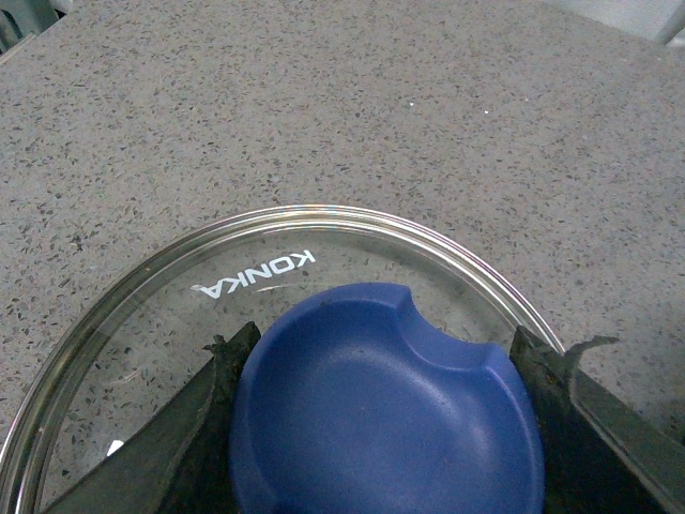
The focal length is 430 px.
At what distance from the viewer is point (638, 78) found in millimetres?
289

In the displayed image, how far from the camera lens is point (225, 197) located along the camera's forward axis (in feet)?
0.596

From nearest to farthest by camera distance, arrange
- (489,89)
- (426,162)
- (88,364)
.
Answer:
1. (88,364)
2. (426,162)
3. (489,89)

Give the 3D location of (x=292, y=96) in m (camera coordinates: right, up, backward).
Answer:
(-0.026, 0.087, -0.221)

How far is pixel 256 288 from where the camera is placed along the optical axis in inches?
6.26

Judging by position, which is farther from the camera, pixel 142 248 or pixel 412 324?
pixel 142 248

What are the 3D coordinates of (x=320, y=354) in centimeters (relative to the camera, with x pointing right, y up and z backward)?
(-0.4, -1.8, -8.6)

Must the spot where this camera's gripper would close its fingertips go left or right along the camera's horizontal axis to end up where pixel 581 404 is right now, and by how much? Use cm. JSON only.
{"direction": "right", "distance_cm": 3.1}

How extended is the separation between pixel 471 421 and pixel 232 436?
0.148 ft

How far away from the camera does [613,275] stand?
0.195 m

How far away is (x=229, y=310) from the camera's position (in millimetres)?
154

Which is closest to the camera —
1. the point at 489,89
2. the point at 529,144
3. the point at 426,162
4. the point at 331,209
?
the point at 331,209

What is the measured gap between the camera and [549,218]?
0.677ft

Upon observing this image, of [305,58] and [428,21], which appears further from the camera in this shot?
[428,21]

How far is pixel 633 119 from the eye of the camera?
26.4cm

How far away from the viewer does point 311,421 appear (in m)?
0.081

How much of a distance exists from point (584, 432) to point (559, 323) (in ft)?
0.379

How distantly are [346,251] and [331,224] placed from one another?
1.9cm

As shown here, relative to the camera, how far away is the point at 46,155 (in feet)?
0.588

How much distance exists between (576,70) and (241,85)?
0.220 m

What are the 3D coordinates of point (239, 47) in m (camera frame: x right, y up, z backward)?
(-0.057, 0.120, -0.235)

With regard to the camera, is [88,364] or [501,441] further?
[88,364]

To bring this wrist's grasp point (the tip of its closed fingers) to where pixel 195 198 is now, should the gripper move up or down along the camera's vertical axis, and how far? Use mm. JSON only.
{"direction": "up", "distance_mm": 46}

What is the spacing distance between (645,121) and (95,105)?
31.2 cm

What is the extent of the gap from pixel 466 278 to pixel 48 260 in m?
0.153

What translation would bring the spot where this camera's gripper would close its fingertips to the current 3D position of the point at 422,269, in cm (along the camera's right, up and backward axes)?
(2.1, 1.7, -6.5)

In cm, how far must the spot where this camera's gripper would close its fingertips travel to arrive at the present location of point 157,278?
7.7
